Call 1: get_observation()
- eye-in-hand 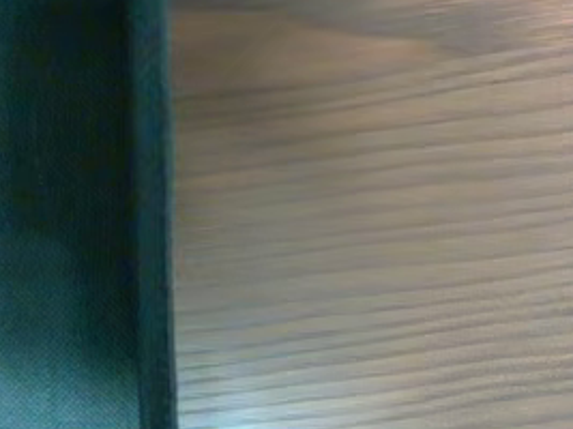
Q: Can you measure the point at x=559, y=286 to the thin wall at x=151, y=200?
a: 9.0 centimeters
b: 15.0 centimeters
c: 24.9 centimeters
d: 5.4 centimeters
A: a
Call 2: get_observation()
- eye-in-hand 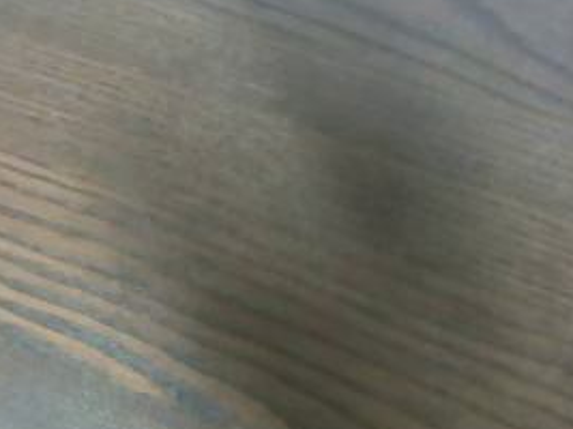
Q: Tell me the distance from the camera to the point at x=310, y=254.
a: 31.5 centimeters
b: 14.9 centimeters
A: a
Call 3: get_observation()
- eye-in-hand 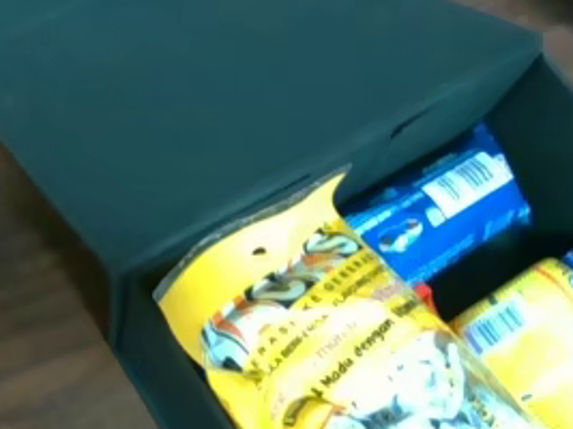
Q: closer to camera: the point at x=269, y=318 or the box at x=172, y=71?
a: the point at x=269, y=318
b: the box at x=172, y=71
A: a
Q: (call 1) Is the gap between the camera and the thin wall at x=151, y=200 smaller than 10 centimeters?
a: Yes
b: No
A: b
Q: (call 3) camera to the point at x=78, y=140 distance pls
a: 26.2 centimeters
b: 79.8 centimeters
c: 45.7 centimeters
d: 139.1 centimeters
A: a
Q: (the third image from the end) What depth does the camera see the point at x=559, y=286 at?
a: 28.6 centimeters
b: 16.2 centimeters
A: b
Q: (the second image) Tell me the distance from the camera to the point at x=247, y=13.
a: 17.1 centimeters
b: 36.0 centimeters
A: b
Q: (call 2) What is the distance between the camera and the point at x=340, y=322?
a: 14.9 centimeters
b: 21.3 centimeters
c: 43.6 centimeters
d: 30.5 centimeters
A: d
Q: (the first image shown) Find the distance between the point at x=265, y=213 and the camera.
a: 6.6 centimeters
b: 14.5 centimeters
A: b
